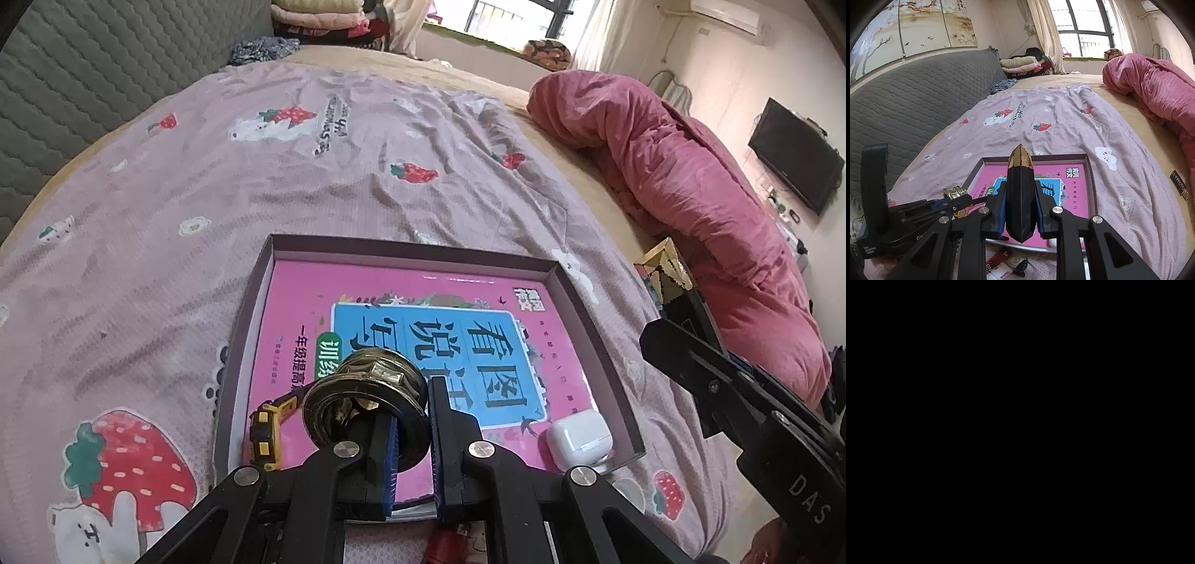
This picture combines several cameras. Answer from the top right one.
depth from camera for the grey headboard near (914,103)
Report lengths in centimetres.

55.7 cm

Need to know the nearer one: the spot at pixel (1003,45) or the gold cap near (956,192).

the gold cap near (956,192)

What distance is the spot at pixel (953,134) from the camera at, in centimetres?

62.8 cm

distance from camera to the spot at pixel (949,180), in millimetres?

371 mm

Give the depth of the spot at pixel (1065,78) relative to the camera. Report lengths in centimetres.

118.7 cm

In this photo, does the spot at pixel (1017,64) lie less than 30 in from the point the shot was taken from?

no

